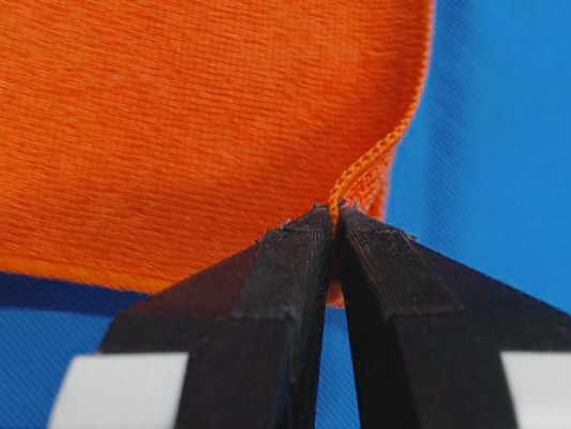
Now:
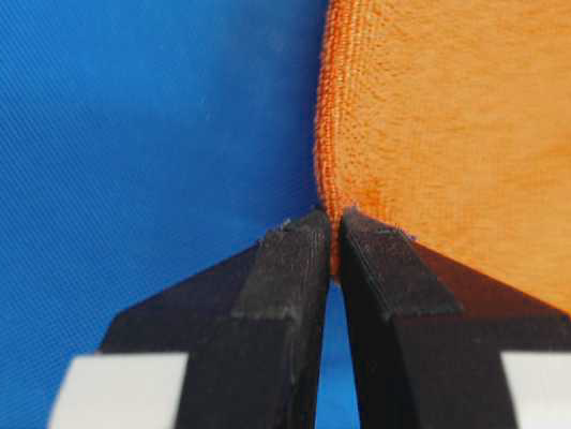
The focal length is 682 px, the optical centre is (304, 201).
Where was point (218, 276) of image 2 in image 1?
on the gripper
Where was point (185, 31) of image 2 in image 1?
out of view
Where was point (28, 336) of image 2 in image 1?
out of view
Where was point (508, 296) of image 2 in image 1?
on the gripper
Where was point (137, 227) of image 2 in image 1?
out of view
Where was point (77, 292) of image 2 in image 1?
out of view
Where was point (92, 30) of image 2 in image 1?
out of view
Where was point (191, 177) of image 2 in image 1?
out of view
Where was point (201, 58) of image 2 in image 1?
out of view
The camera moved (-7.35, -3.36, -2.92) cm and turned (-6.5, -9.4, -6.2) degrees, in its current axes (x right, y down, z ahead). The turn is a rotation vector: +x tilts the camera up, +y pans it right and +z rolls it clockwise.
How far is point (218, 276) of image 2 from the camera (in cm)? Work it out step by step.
In image 1: it moves with the camera, so can't triangulate
Depth ≈ 9.8 cm
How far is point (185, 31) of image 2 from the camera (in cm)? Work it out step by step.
In image 1: out of view, so can't triangulate
Depth ≈ 20.5 cm
